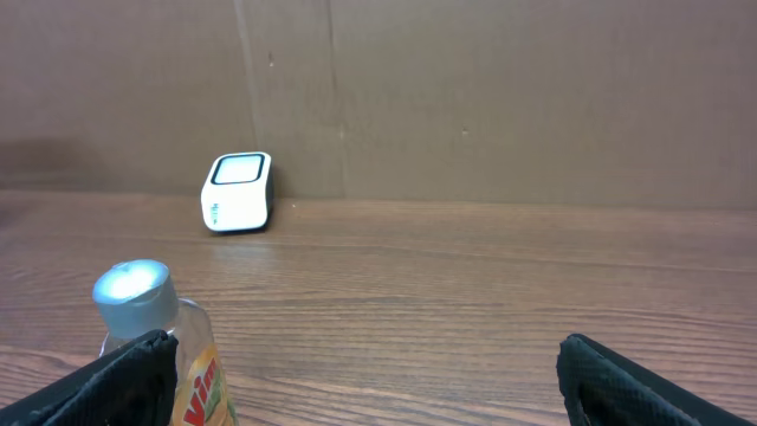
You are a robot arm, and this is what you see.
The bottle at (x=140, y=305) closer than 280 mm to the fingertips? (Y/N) Y
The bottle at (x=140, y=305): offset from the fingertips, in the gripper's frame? 104 mm to the left, 37 mm down and 63 mm forward
